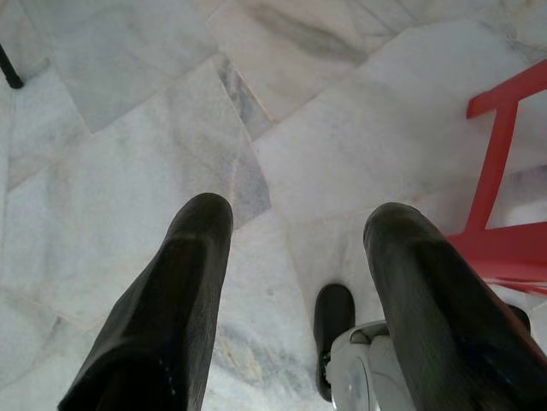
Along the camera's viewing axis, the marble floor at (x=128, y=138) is 72.0 cm out.
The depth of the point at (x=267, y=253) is 65.8 cm.
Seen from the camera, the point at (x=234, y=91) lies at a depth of 70.2 cm.
